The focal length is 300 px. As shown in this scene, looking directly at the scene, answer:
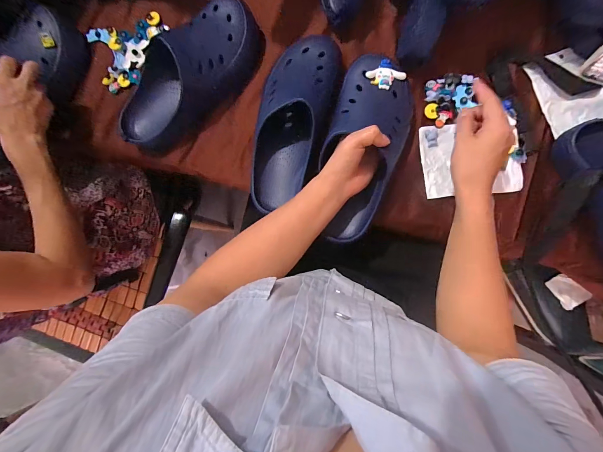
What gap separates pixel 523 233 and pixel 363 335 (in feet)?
1.13

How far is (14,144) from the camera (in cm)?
42.8

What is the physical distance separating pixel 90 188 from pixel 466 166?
0.71m

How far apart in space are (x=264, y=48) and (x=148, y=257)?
1.702 ft

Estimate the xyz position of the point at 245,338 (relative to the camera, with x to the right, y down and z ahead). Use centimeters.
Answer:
(-4.7, 9.4, 25.1)

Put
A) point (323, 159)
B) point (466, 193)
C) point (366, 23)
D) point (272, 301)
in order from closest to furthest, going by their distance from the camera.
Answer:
1. point (272, 301)
2. point (466, 193)
3. point (323, 159)
4. point (366, 23)

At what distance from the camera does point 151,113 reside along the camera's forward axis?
49.0 cm

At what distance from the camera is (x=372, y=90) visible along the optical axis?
429 mm

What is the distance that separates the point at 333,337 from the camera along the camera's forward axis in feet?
0.86

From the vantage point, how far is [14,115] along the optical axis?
0.42 meters

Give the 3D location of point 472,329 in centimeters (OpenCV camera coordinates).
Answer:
(22.0, 13.3, 38.6)

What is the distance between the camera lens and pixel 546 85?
1.496ft

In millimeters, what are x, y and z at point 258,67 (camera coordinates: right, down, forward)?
(-77, -283, 522)

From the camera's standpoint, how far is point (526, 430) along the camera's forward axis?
8.18 inches

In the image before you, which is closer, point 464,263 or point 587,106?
point 464,263

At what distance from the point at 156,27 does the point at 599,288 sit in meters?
0.89

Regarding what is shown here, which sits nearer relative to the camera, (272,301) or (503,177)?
(272,301)

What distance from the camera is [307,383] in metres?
0.23

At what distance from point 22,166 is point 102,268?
24.1 cm

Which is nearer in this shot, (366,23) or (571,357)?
(366,23)

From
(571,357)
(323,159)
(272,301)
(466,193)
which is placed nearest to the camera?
(272,301)

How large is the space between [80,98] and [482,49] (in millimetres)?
702

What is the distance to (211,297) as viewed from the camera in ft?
1.16
